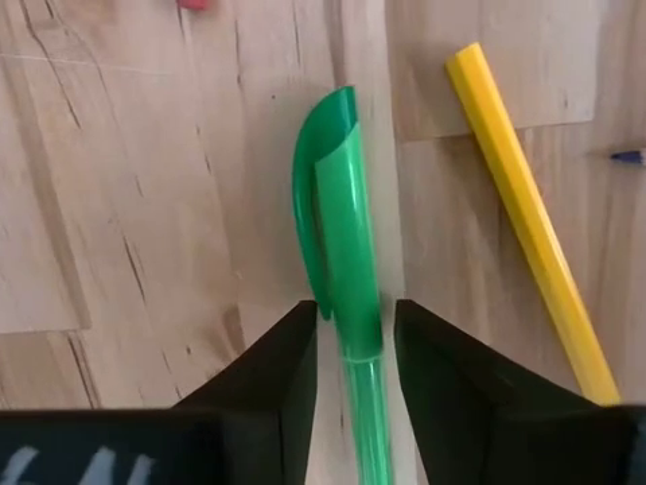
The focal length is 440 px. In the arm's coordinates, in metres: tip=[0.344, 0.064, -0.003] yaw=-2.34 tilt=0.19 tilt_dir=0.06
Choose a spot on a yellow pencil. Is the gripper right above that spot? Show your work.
Yellow pencil: at (469, 72)
Going straight down, the gripper lands at: (362, 316)
Error right in the image ≈ 0.021 m
Error up in the image ≈ 0.057 m
Image right, in the arm's axes = (cos(yaw), sin(yaw)) = (cos(-2.34), sin(-2.34)) = (-0.696, -0.718)
Image up, in the arm's axes = (-sin(yaw), cos(yaw)) = (0.718, -0.696)
Move = error right × image right + error up × image up = 0.021 × (-0.696, -0.718) + 0.057 × (0.718, -0.696) = (0.026, -0.055) m
Target = tip + move = (0.344, 0.064) + (0.026, -0.055) = (0.370, 0.009) m
Length of the move = √(0.026² + (-0.055)²) = 0.061 m
Lined up (within 0.02 m)? 0.061 ≥ 0.02, so no
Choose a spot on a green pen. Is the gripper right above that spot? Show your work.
Green pen: at (329, 177)
Going straight down, the gripper lands at: (362, 316)
Error right in the image ≈ -0.009 m
Error up in the image ≈ 0.035 m
Image right, in the arm's axes = (cos(yaw), sin(yaw)) = (cos(-2.34), sin(-2.34)) = (-0.696, -0.718)
Image up, in the arm's axes = (-sin(yaw), cos(yaw)) = (0.718, -0.696)
Move = error right × image right + error up × image up = -0.009 × (-0.696, -0.718) + 0.035 × (0.718, -0.696) = (0.031, -0.018) m
Target = tip + move = (0.344, 0.064) + (0.031, -0.018) = (0.375, 0.046) m
Length of the move = √(0.031² + (-0.018)²) = 0.036 m
Lined up (within 0.02 m)? 0.036 ≥ 0.02, so no
